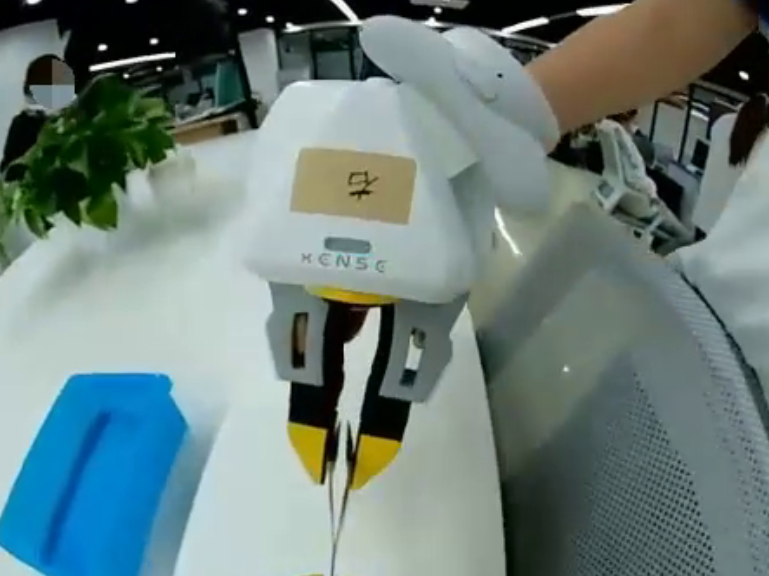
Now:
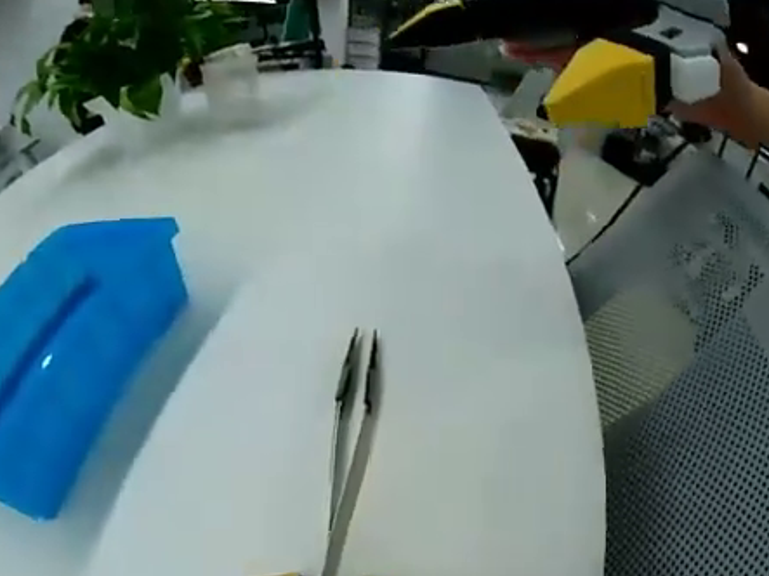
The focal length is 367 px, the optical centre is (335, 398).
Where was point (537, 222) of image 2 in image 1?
hidden
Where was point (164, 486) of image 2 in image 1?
[204, 561]
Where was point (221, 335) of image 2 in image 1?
[219, 450]
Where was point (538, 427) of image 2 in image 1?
[447, 481]
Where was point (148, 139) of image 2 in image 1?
[109, 243]
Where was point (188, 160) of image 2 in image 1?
[153, 271]
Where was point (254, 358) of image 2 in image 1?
[245, 465]
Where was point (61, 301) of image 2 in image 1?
[86, 430]
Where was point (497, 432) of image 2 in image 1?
[415, 491]
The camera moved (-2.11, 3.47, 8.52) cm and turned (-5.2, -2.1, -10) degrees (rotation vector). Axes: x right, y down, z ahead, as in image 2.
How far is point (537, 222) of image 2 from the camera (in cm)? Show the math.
Match in image 1: hidden, so can't triangulate
Depth by eye ≈ 26.9 cm
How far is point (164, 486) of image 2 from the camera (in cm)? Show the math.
Match in image 1: (204, 561)
Lens distortion: too large to triangulate
Depth by eye ≈ 14.3 cm
